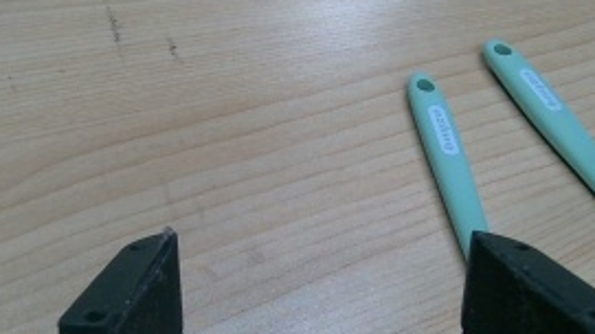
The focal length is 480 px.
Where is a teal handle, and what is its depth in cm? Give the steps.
Pixel: (451, 165)
Endpoints: (431, 168), (464, 156)
Apparent size = √((464 - 431)² + (168 - 156)²) = 35 px
Real size ≈ 1.3 cm
Distance from the camera = focal length × real size / apparent size = 480 × 1.3 / 35 = 17.8 cm
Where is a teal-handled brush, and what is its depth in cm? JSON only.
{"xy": [549, 115], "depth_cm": 19.4}
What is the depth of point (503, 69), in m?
0.21
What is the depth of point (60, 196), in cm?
16.1
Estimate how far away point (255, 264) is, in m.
0.16
